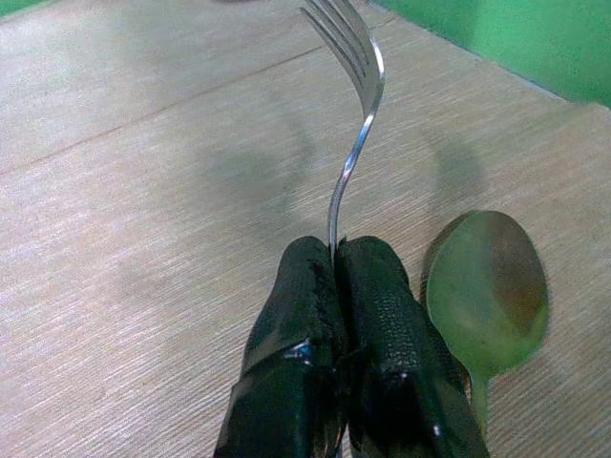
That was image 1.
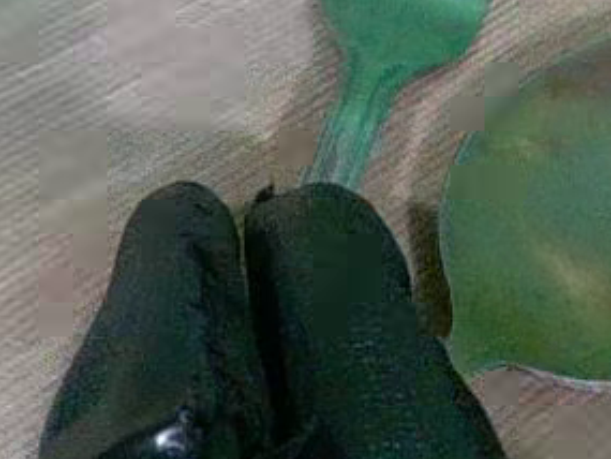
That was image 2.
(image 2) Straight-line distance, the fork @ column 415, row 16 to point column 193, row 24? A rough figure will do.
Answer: roughly 30 mm
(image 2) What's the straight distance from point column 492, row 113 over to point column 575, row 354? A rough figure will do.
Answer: About 33 mm.
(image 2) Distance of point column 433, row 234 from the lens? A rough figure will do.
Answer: That's 118 mm.
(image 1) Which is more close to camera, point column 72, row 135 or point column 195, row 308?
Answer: Point column 195, row 308 is nearer.
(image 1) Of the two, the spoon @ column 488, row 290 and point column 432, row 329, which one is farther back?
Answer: The spoon @ column 488, row 290 is further.
